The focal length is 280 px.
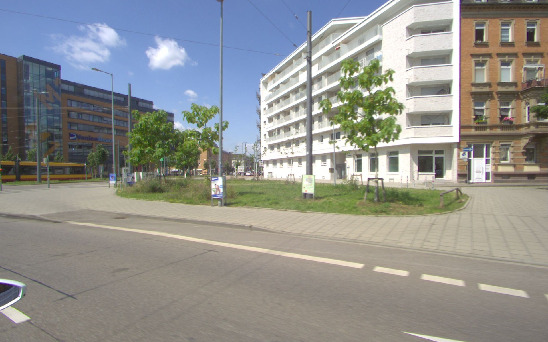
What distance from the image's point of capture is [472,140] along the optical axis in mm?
26586

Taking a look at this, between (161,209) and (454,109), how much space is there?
2723cm

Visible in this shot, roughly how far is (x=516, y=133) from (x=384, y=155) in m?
11.7

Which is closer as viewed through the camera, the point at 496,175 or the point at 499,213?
the point at 499,213

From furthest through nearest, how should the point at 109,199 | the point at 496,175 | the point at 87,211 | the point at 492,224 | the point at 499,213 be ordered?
the point at 496,175, the point at 109,199, the point at 87,211, the point at 499,213, the point at 492,224

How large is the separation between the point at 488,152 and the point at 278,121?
3414cm

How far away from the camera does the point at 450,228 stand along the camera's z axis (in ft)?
24.1

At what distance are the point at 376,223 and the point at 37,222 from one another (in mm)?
11126

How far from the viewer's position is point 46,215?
1057 centimetres

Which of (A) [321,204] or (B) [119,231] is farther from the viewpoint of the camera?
(A) [321,204]

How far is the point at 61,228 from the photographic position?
27.0 feet

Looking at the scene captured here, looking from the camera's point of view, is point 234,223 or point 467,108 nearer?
point 234,223

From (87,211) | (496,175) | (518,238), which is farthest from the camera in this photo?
(496,175)

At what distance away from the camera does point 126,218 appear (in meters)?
10.3

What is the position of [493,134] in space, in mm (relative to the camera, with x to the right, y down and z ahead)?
(20638, -3812, 26352)

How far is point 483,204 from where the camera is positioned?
12.2m

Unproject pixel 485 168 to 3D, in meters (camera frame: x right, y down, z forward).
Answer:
(20.22, -0.73, 26.85)

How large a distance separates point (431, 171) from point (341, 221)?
94.8 ft

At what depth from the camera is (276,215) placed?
9.77 metres

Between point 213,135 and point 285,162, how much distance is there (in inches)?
1501

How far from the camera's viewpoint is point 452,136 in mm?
26432

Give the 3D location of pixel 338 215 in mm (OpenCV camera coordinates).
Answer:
(2164, 1298, 9510)

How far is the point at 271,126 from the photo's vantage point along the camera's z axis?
56922 mm
